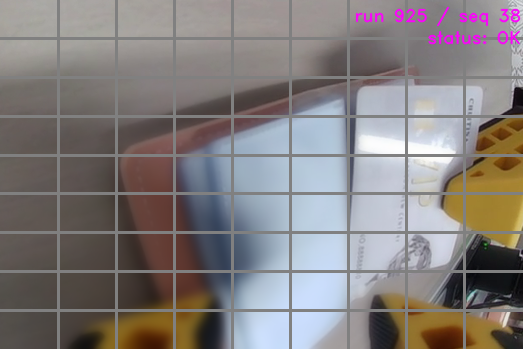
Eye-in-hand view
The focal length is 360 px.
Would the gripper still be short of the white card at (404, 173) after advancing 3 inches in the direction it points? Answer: no
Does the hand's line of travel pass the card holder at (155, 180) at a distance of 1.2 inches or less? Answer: no
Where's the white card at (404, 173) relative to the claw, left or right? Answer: right
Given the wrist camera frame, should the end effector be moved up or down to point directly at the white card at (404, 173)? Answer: up
